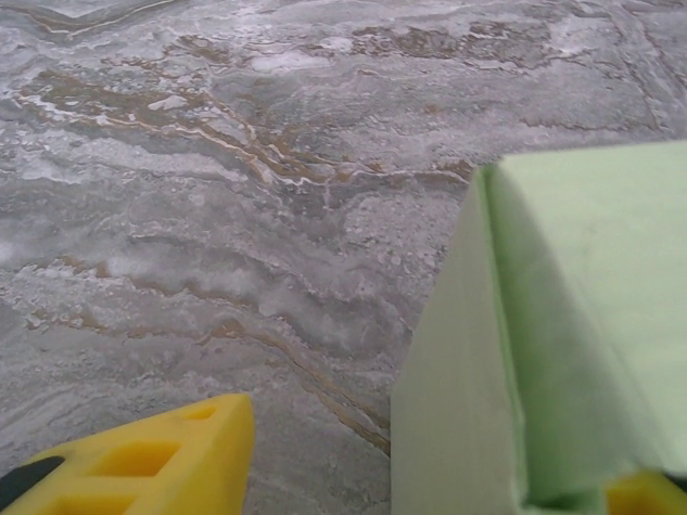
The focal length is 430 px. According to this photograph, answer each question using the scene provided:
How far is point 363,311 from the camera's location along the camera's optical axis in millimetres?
151

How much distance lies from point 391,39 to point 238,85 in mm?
90

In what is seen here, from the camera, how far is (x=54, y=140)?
179mm

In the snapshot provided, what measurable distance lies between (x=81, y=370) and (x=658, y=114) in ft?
0.93

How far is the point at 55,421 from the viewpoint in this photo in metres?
0.13

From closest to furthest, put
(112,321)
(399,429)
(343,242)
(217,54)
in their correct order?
(399,429)
(112,321)
(343,242)
(217,54)

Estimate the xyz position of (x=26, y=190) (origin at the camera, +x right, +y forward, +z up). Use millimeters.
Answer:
(-123, 165, 26)

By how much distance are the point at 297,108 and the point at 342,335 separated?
0.11 meters

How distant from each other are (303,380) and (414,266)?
0.06m

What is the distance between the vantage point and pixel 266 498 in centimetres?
12.0

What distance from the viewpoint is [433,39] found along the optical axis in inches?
9.28

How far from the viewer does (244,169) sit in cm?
17.9

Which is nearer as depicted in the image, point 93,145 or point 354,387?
point 354,387

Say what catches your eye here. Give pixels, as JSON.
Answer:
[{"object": "green wall", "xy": [582, 322]}]

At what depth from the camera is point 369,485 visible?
0.12m

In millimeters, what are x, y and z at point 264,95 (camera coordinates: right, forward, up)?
(-38, 202, 77)

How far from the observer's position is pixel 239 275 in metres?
0.15

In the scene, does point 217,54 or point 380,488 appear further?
point 217,54
